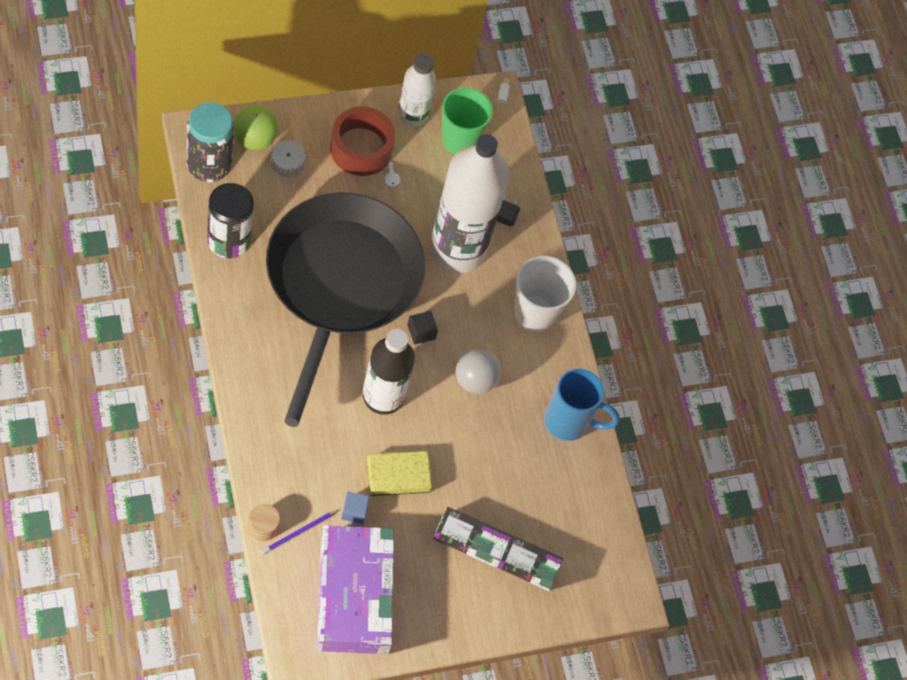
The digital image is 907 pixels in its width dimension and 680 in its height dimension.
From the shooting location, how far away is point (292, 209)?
9.933 ft

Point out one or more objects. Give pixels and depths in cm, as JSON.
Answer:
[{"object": "bottle", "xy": [417, 91], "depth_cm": 308.2}, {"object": "ball", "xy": [478, 371], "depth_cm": 293.0}]

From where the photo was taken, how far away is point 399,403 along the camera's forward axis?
2.929 meters

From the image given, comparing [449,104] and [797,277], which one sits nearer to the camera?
[449,104]

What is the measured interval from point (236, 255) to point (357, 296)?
19.2 cm

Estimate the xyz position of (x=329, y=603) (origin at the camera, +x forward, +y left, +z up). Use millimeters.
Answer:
(2759, 170, -363)

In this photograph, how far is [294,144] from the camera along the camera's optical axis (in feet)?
10.179

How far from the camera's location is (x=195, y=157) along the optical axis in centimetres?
302.0

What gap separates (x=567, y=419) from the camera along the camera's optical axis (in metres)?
2.903

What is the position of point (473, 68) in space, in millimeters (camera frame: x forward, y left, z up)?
(3978, -40, 540)

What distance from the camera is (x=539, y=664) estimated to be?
346.2 centimetres

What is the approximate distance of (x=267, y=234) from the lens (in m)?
3.055

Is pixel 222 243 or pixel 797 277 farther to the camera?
pixel 797 277

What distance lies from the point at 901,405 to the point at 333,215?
128.6cm

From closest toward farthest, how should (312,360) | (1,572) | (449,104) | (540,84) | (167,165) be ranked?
(312,360) → (449,104) → (1,572) → (167,165) → (540,84)

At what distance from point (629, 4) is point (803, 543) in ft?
3.893

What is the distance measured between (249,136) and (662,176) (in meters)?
1.122

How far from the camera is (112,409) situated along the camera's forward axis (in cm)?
356.4
